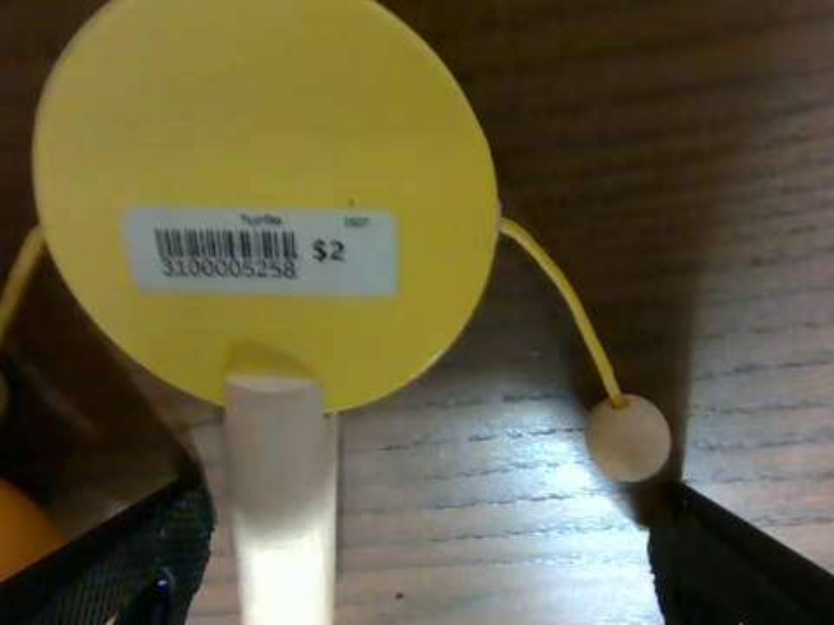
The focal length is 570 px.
For alignment with the yellow wooden disc drum @ <263, 105>, would you move the gripper left or right?
[A] left
[B] right
[A] left

Identify whether the end effector should move up or down in the wrist image to point at the yellow wooden disc drum @ <263, 105>.
[A] up
[B] down
[A] up

